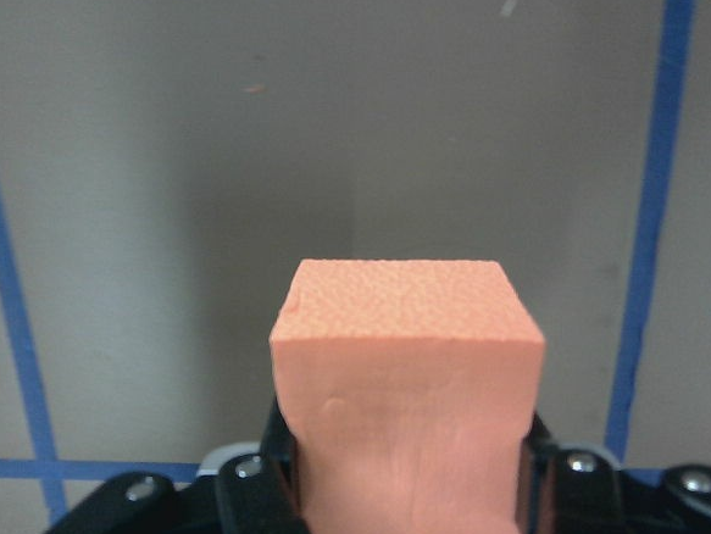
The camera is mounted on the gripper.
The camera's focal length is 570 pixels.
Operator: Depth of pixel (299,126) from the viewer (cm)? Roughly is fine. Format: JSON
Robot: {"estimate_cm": 20}
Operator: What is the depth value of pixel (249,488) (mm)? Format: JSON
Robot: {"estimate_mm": 100}
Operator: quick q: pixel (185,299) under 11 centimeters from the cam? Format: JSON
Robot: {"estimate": false}
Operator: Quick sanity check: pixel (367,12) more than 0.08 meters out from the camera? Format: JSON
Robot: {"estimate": true}
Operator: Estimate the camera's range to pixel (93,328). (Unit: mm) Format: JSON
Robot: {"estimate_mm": 216}
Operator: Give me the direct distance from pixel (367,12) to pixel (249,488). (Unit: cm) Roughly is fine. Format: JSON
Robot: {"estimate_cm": 15}
